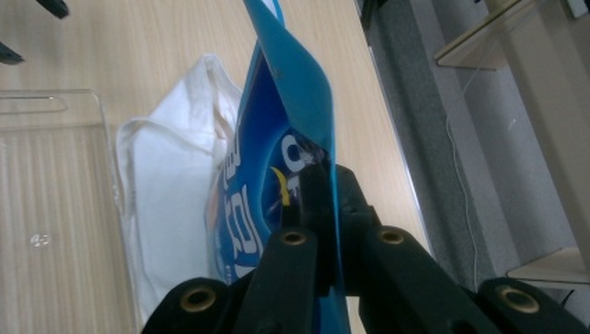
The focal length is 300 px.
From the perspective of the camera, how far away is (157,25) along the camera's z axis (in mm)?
427

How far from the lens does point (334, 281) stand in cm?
8.1

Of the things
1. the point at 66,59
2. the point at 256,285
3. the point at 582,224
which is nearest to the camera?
the point at 256,285

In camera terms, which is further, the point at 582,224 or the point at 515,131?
the point at 515,131

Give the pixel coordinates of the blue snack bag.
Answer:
[291, 124]

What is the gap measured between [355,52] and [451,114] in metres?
1.025

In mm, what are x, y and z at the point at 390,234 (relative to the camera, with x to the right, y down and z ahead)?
(23, 16, 72)

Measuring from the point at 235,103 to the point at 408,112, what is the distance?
1075 mm

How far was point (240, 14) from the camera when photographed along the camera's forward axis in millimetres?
486

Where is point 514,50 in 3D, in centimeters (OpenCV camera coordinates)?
(81.6, -43.2, 111.5)

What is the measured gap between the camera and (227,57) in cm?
45.6

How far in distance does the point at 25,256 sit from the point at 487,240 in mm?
1475

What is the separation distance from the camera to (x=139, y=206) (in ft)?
0.985

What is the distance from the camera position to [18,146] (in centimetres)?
32.5

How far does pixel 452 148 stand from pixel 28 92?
140.0 cm

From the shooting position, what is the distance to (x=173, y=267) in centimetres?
28.8

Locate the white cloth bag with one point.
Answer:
(167, 208)

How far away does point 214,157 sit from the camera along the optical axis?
0.345 meters

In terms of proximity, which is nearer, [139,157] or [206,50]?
[139,157]
